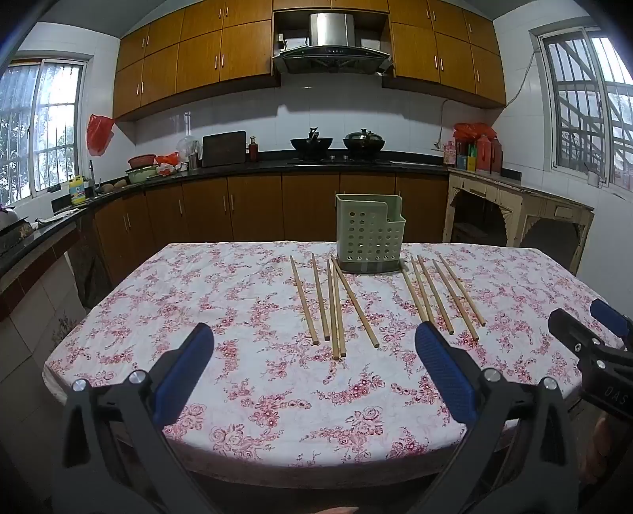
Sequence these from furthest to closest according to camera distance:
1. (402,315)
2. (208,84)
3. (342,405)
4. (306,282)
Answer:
(208,84) → (306,282) → (402,315) → (342,405)

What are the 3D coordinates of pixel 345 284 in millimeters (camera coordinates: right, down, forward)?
(53, 46, 428)

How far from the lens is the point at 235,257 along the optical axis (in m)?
0.54

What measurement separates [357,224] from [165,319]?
37.1 cm

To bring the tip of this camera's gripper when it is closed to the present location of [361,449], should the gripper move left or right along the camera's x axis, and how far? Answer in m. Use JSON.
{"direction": "right", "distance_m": 0.041}

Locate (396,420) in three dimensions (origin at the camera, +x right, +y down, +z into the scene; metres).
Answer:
(0.081, 0.163, 0.195)

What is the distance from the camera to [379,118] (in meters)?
1.81

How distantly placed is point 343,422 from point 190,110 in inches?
99.62

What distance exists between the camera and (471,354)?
0.851ft

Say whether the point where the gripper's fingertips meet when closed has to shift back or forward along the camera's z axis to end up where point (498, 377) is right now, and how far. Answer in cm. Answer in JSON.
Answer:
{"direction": "back", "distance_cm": 7.1}

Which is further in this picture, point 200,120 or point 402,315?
point 200,120

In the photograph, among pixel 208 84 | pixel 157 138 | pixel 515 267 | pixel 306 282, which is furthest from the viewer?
pixel 157 138

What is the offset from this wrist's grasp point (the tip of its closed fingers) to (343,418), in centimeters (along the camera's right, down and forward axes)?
(2.8, 12.4, 7.3)

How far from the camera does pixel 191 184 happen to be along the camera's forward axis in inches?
60.11

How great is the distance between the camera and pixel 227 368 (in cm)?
25.7

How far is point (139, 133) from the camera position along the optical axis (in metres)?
1.82

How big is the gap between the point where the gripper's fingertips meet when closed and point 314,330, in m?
0.20

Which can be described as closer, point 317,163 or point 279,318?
point 279,318

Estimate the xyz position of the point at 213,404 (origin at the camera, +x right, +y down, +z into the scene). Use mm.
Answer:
(-109, 156, 209)

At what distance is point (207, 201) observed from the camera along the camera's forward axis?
157.9 cm

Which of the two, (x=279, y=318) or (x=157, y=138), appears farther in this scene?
(x=157, y=138)

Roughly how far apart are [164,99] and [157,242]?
125.0 cm

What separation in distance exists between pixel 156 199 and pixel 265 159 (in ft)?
3.24

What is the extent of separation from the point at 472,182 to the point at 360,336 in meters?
1.31

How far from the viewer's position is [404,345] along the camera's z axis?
293 mm

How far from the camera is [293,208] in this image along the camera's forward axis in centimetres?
161.1

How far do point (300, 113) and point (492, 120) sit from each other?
1858 mm
